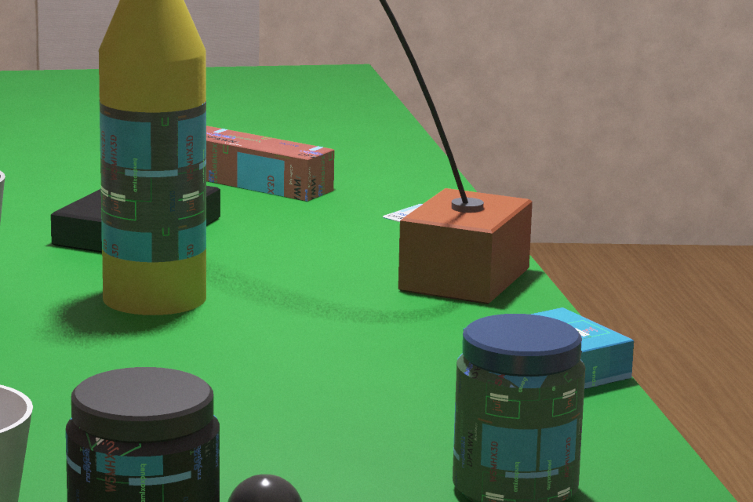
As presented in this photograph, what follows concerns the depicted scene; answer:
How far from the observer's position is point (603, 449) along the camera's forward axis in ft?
4.240

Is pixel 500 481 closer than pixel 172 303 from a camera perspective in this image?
Yes

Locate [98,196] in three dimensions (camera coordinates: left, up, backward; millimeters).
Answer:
(225, 44, -1697)

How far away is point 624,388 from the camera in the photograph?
1391 mm

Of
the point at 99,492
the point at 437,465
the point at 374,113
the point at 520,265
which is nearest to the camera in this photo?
the point at 99,492

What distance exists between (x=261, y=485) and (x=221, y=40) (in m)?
3.253

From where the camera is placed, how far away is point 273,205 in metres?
1.782

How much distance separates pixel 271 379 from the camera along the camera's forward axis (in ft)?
4.569

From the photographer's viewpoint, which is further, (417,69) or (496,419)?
(417,69)

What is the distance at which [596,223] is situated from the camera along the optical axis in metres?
4.477

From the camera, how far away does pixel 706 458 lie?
338.6 centimetres

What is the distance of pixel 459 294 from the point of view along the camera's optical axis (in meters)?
1.553

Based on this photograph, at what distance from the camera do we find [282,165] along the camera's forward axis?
70.84 inches

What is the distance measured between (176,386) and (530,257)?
610 mm

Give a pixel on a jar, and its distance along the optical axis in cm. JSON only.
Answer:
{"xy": [143, 438], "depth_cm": 105.9}

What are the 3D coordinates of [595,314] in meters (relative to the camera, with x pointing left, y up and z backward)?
(-0.423, -0.123, -4.046)

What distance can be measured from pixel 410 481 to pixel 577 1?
10.450 feet

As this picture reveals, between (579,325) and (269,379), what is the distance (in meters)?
0.214
